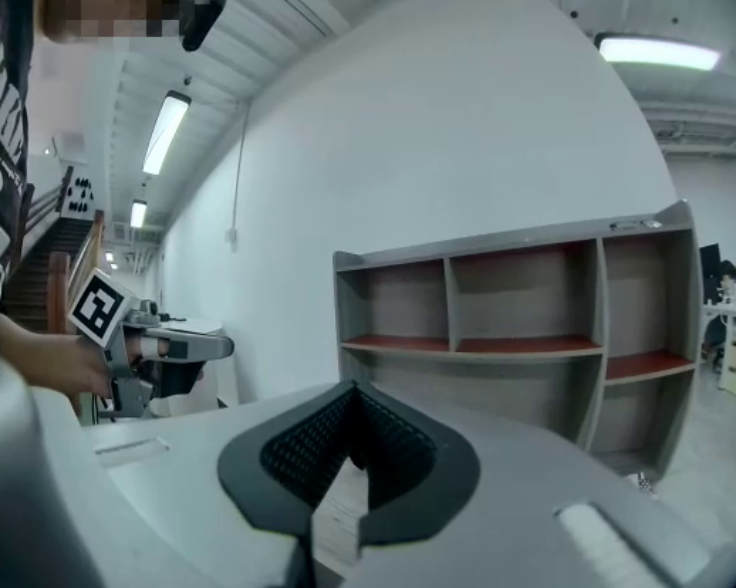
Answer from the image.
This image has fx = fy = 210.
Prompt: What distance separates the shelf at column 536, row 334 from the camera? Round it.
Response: Approximately 45 centimeters.

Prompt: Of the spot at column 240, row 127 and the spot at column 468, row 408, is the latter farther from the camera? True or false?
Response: False.

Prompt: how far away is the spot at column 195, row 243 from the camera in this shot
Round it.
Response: Approximately 175 centimeters.

